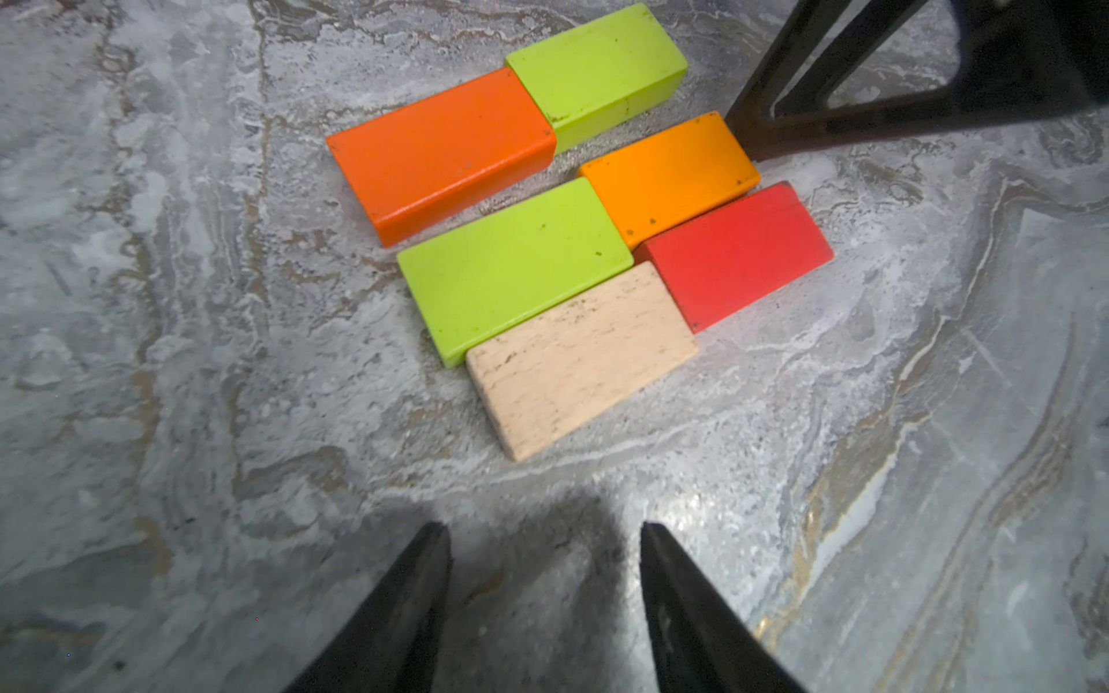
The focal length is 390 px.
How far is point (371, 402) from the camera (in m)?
0.098
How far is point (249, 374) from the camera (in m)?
0.095
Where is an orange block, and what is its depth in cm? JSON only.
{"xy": [452, 148], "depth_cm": 10.7}
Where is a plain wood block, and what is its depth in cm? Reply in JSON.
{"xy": [606, 342], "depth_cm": 10.1}
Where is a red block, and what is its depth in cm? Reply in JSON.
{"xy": [756, 243], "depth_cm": 11.5}
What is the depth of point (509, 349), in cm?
9.6
